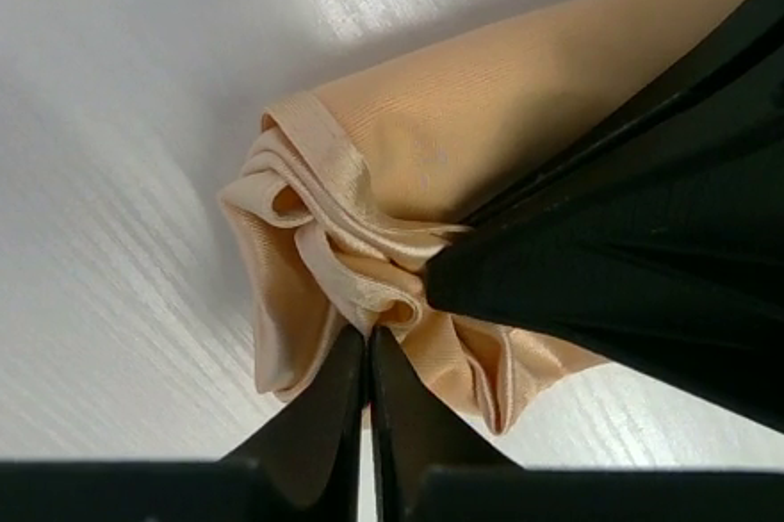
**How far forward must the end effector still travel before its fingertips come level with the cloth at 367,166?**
14 mm

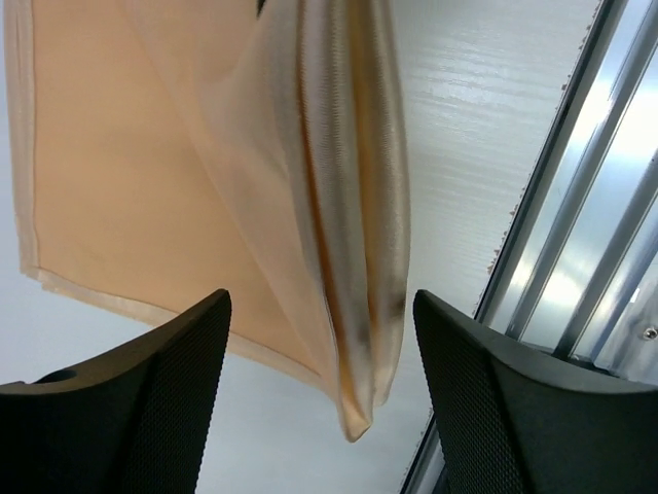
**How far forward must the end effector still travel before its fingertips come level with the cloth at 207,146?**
88 mm

